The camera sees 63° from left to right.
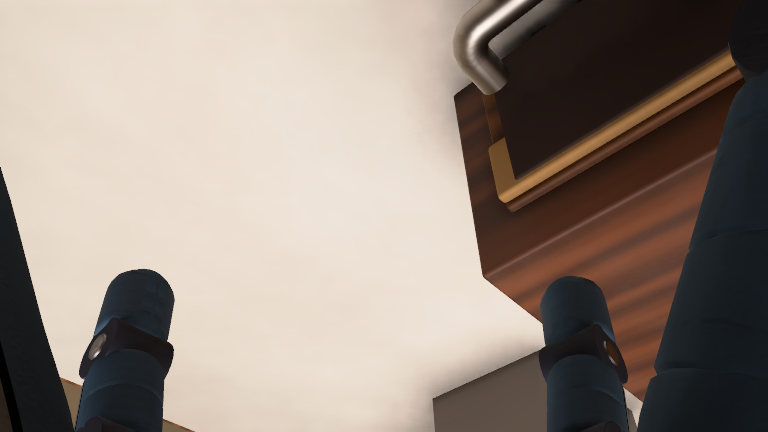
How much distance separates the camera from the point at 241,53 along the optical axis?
343mm

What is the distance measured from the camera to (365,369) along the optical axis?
22.44 inches

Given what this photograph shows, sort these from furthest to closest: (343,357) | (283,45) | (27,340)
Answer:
(343,357) > (283,45) > (27,340)

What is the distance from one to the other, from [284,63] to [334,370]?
0.316 metres

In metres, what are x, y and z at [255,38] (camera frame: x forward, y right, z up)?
(0.337, -0.069, 0.095)

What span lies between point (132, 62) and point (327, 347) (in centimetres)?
29.4

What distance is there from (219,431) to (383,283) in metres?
0.292

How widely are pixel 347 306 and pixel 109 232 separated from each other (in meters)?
0.185

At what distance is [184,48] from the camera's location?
0.340 meters

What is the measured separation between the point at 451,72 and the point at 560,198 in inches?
4.86

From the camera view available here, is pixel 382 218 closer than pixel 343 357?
Yes

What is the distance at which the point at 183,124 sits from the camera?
1.233ft

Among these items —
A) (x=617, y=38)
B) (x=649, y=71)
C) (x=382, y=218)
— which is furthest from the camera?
(x=382, y=218)

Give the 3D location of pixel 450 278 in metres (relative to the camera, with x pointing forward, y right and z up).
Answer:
(0.481, 0.051, -0.048)

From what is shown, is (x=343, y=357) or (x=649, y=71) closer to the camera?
(x=649, y=71)

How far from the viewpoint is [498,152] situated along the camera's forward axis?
0.949 ft

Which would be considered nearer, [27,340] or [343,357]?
[27,340]

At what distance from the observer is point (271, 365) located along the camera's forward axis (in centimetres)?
56.3

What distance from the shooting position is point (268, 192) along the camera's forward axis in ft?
1.363

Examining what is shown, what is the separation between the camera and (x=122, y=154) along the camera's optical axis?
391 millimetres

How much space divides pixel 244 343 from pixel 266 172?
0.647ft

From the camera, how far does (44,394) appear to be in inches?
1.92

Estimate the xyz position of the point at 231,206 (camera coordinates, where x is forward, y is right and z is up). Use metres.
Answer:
(0.424, -0.103, 0.006)
